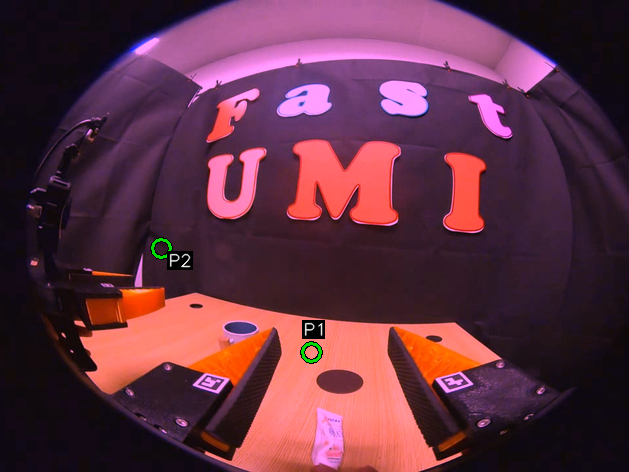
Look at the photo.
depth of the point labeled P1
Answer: Roughly 45.9 cm.
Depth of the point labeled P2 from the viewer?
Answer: Roughly 73.4 cm.
